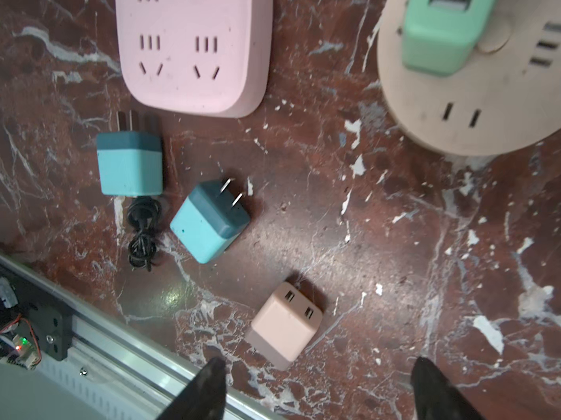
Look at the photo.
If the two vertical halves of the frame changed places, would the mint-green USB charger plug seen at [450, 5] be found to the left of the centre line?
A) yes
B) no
A) yes
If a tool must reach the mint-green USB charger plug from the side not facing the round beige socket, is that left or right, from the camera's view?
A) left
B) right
A) left
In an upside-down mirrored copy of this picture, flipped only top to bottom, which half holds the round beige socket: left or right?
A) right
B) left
A) right
